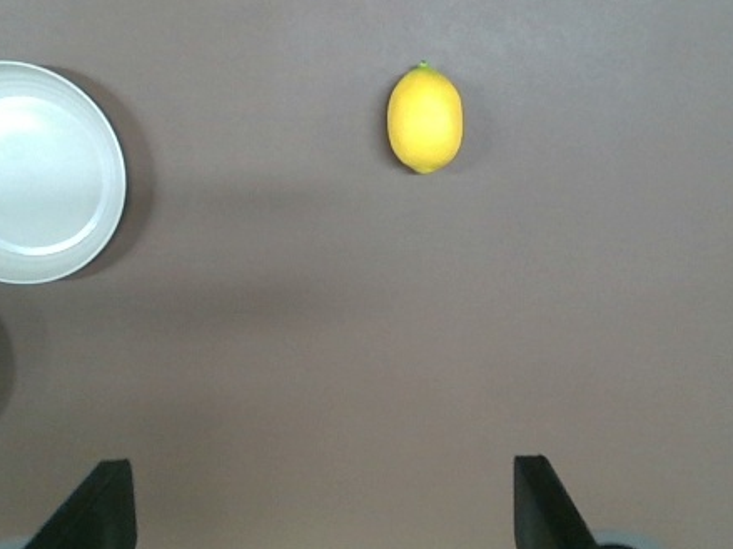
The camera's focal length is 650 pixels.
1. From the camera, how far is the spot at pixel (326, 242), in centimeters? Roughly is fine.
60 cm
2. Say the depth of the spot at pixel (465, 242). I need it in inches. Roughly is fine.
24 in
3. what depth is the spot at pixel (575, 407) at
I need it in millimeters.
644 mm
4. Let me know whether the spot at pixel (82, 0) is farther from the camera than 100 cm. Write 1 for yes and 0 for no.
0
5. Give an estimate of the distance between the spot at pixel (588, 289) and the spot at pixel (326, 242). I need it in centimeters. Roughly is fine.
25 cm
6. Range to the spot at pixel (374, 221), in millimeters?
598 mm
